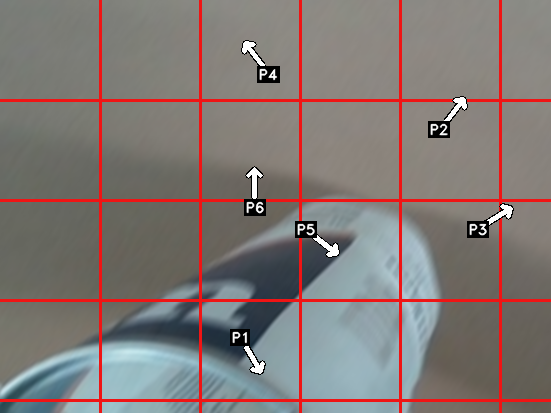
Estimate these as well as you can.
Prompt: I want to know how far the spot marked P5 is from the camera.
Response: 0.22 meters

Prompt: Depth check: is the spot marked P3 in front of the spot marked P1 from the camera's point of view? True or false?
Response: false

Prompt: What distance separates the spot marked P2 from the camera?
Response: 0.34 meters

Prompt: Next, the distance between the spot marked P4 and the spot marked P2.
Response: 0.10 meters

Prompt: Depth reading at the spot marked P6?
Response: 0.37 meters

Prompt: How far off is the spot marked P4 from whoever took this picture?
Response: 0.36 meters

